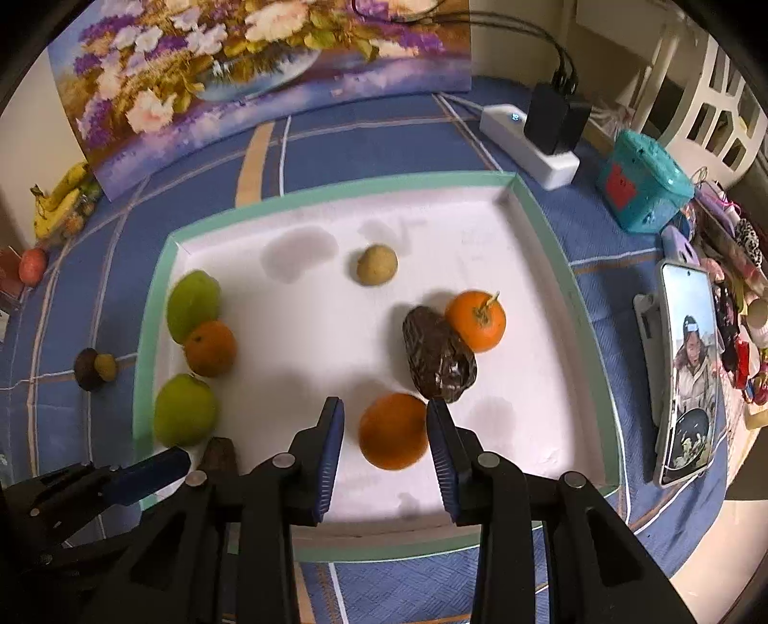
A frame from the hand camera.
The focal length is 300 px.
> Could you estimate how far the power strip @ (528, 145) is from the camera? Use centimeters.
Around 22 centimeters.
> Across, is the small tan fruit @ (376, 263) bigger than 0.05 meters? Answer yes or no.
No
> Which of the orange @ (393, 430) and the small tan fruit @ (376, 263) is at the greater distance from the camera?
The small tan fruit is the more distant one.
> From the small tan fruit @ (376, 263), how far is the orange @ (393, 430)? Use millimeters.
The distance is about 101 millimeters.
